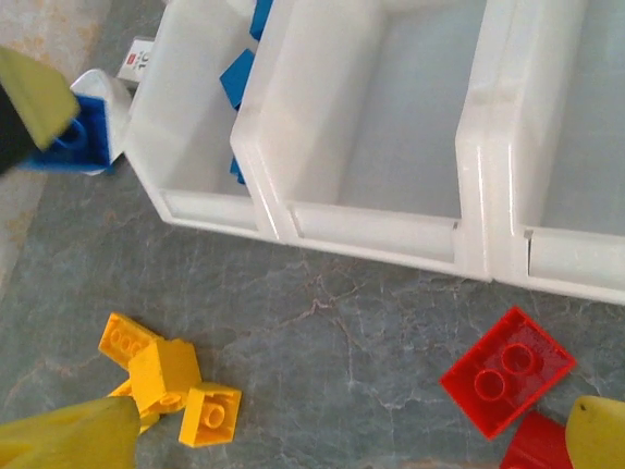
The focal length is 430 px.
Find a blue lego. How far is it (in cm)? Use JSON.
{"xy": [233, 81], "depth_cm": 30.5}
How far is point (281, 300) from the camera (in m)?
0.28
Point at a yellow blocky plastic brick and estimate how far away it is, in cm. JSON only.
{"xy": [209, 423], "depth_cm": 25.6}
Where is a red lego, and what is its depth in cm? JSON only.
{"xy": [516, 361], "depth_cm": 17.8}
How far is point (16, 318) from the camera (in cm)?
46.3
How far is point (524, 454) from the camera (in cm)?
16.8
